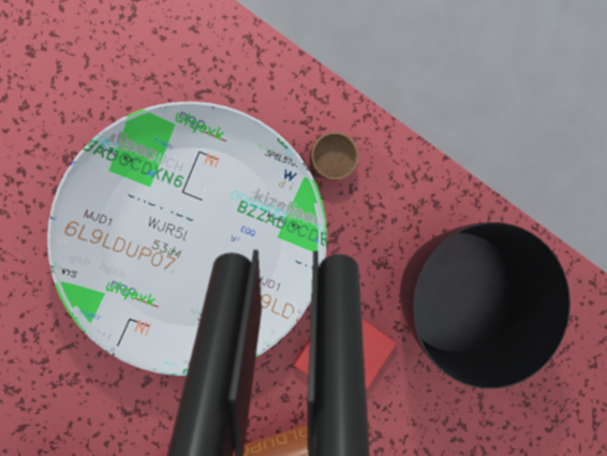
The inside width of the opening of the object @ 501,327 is 5 inches.
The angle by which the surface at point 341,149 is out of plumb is 90 degrees.
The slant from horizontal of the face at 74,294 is 43 degrees.
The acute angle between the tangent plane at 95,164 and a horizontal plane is 35 degrees.
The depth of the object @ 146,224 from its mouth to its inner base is 1 inch.
